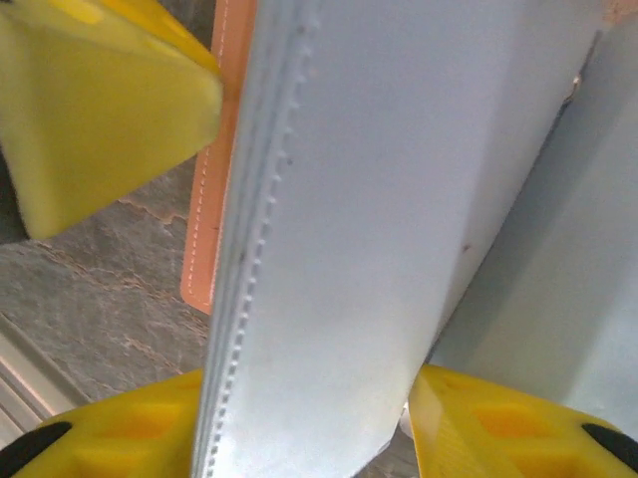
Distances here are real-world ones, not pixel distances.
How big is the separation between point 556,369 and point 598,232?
0.032 metres

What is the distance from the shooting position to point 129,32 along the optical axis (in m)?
0.061

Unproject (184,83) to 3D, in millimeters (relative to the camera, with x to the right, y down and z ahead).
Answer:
(-24, -27, 68)

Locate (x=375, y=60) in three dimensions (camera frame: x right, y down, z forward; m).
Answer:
(0.006, -0.019, 0.042)

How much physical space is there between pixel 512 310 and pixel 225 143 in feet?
0.276

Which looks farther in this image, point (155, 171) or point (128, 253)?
point (128, 253)

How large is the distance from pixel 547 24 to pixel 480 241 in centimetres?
3.7

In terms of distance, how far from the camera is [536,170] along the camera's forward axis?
7.4 cm

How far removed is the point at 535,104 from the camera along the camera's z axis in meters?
0.061

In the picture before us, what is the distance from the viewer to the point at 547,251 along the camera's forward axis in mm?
79

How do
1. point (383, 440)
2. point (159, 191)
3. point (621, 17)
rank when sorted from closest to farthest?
point (621, 17)
point (383, 440)
point (159, 191)

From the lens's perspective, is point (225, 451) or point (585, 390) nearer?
point (225, 451)

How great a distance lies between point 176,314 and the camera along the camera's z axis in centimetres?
14.5

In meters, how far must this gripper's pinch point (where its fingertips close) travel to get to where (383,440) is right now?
0.020

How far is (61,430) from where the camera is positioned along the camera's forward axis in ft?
0.201

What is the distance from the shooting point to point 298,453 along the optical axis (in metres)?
0.073

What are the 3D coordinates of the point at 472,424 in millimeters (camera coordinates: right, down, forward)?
(25, 31, 64)

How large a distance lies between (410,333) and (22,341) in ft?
0.768

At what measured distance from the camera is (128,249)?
0.489ft

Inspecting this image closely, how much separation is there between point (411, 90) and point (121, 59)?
0.138 feet

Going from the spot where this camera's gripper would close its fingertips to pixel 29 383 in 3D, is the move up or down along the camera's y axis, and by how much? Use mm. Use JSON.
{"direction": "down", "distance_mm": 50}

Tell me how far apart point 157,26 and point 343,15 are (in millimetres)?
54

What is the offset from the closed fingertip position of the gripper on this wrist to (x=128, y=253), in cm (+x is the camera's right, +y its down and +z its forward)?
(-7.6, -2.8, 5.7)

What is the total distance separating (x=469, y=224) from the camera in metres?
0.066

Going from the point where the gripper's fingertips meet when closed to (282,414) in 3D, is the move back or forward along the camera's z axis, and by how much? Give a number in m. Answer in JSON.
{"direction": "back", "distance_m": 0.030}

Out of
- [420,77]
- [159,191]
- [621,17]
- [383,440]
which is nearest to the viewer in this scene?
[420,77]

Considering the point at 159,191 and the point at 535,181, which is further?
the point at 159,191
